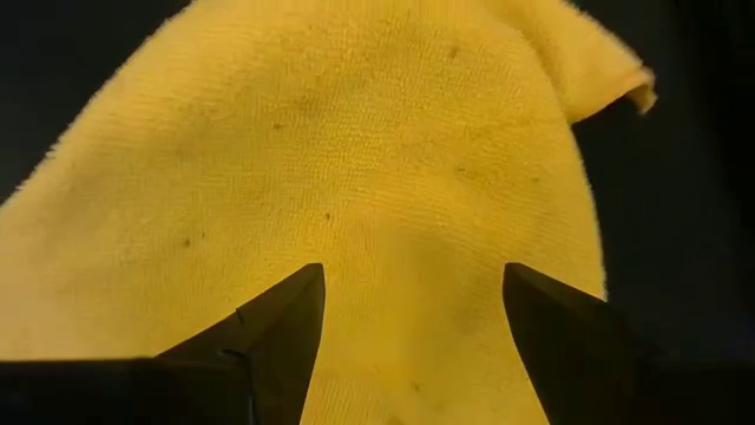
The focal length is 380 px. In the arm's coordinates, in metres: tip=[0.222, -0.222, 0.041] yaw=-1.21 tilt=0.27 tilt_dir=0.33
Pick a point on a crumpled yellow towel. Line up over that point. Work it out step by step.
Crumpled yellow towel: pixel (355, 155)
Spot straight below the gripper: (411, 268)
Error right in the image ≈ -0.017 m
Error up in the image ≈ 0.036 m
Image right, in the arm's axes = (cos(yaw), sin(yaw)) = (cos(-1.21), sin(-1.21)) = (0.353, -0.936)
Image up, in the arm's axes = (-sin(yaw), cos(yaw)) = (0.936, 0.353)
Move = error right × image right + error up × image up = -0.017 × (0.353, -0.936) + 0.036 × (0.936, 0.353) = (0.028, 0.029) m
Target = tip + move = (0.222, -0.222) + (0.028, 0.029) = (0.250, -0.193) m
Length of the move = √(0.028² + 0.029²) = 0.040 m
Lined up to begin with (within 0.02 m)? 0.040 ≥ 0.02, so no
